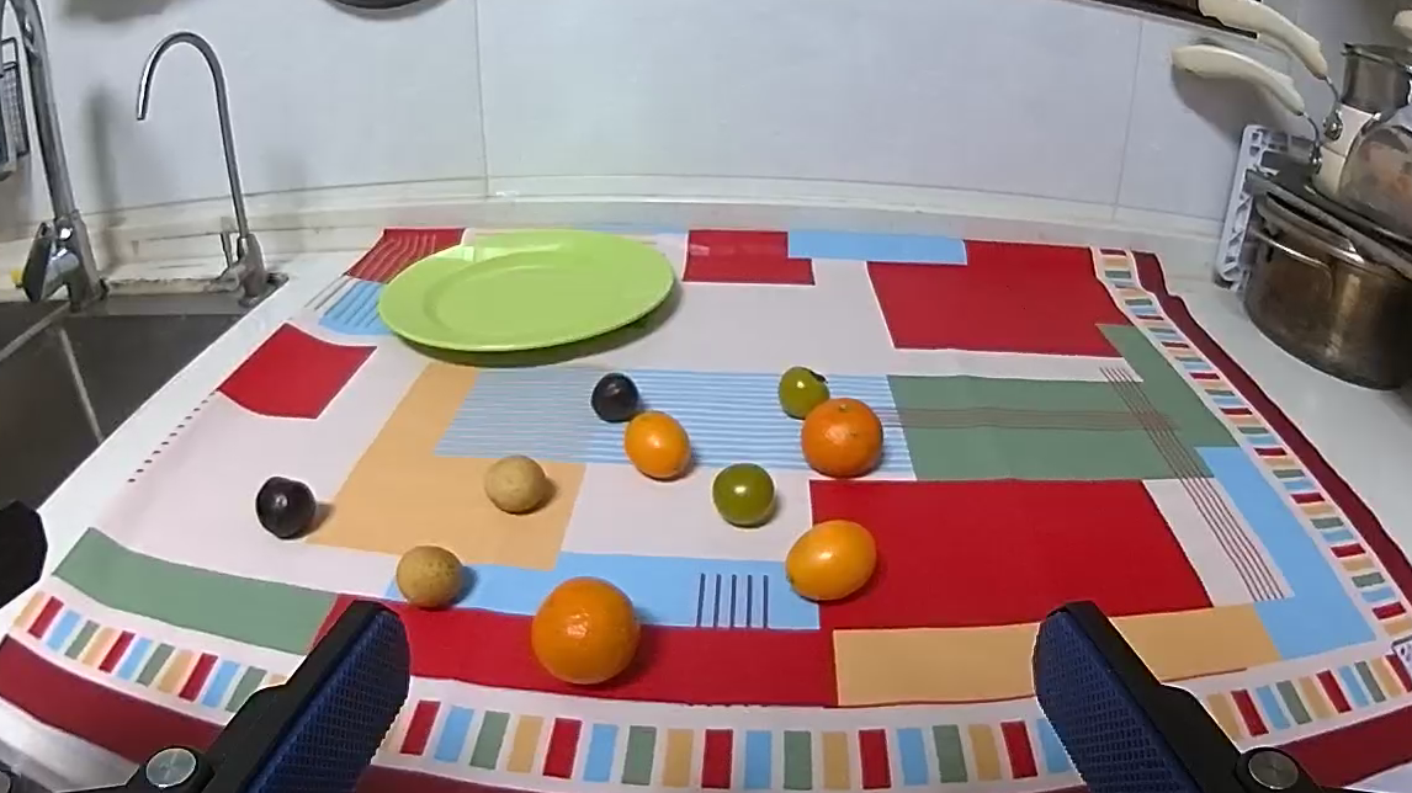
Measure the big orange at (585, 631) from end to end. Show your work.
Physical span ≈ 3.8 cm
Edge pixels: (548, 594), (624, 670)
Span in pixels = √((624 − 548)² + (670 − 594)²) = 107 px
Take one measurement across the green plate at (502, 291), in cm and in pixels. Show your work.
Physical span ≈ 21.8 cm
Edge pixels: (378, 303), (673, 277)
Span in pixels = √((673 − 378)² + (303 − 277)²) = 296 px
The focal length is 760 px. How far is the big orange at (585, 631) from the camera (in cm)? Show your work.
Distance = focal length × physical span ÷ span in pixels = 760 × 3.8 ÷ 107 = 27.0 cm
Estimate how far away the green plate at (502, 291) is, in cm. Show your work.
Distance = focal length × physical span ÷ span in pixels = 760 × 21.8 ÷ 296 = 56.0 cm
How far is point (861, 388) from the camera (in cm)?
45.2
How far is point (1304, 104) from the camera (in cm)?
47.7
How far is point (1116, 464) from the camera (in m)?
0.381
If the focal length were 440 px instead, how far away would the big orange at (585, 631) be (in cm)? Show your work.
Distance = focal length × physical span ÷ span in pixels = 440 × 3.8 ÷ 107 = 15.6 cm
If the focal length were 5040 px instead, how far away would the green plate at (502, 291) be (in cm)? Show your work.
Distance = focal length × physical span ÷ span in pixels = 5040 × 21.8 ÷ 296 = 371.2 cm
